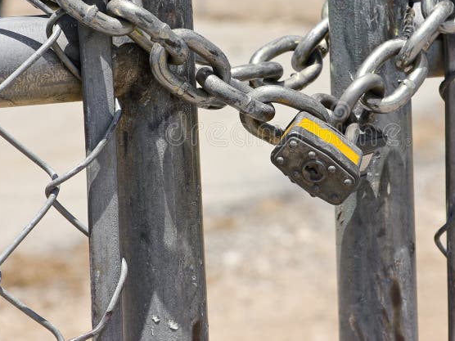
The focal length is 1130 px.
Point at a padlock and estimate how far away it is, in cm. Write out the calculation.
Pixel: (318, 159)
Edges: (285, 130), (354, 190)
Apparent size = sqrt((354 - 285)^2 + (190 - 130)^2) = 91 px
Physical size ≈ 4.8 cm
Distance from the camera = focal length * physical size / apparent size = 1130 * 4.8 / 91 = 59.6 cm
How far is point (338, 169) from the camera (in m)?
0.591
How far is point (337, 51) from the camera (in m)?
0.628
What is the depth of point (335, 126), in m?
0.602
